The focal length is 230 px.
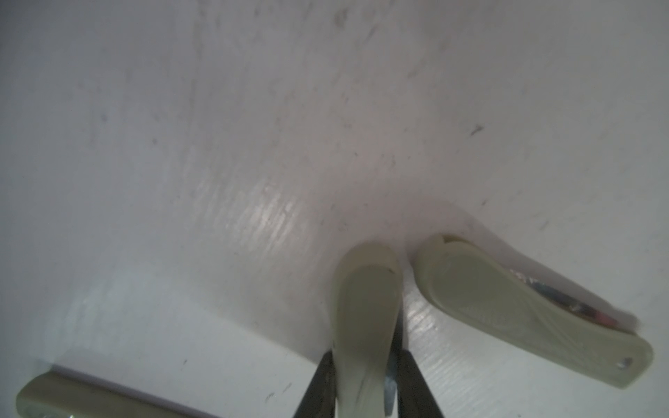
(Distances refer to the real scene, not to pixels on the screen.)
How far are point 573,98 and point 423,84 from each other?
3.9 cm

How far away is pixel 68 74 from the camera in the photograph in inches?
2.20

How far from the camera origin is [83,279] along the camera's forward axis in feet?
0.250

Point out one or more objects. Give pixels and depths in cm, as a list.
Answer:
- grey-green fruit knife [365, 318]: 7.3 cm

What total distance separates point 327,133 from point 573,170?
0.229ft

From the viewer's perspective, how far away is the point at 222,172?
0.065 meters

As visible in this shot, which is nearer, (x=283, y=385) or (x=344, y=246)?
(x=344, y=246)

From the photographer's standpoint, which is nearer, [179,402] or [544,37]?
[544,37]

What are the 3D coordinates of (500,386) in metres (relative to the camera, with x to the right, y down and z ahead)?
(0.065, 0.066, 0.099)

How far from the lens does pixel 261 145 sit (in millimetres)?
63

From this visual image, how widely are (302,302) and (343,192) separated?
4.0cm

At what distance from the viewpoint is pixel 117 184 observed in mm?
65

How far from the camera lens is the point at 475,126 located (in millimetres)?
62

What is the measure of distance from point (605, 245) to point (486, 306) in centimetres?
4.4

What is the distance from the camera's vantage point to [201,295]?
0.261ft

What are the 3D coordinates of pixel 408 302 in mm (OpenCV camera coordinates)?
(22, 27, 82)

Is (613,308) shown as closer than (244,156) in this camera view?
No

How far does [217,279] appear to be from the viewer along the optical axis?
0.254 feet
